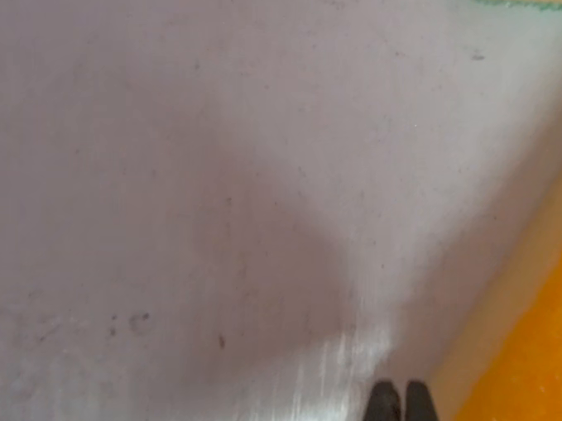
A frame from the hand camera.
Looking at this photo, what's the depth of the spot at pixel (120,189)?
10.9 centimetres.

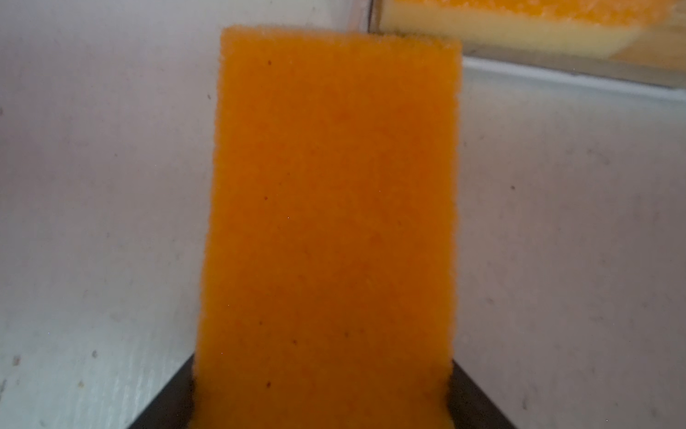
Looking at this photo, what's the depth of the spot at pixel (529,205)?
10.9 centimetres.

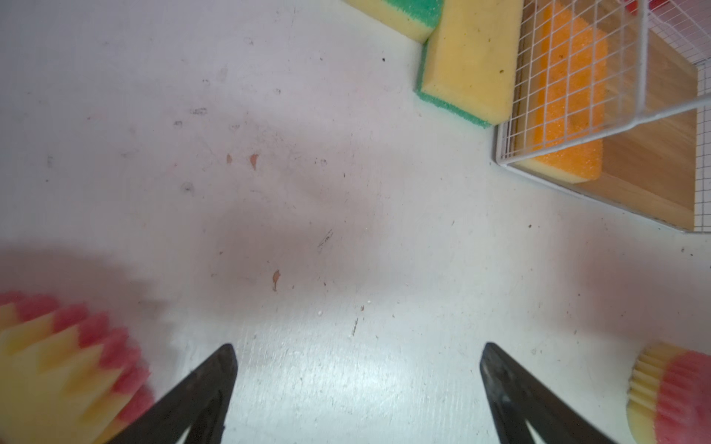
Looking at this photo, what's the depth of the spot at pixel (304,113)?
15.0 centimetres.

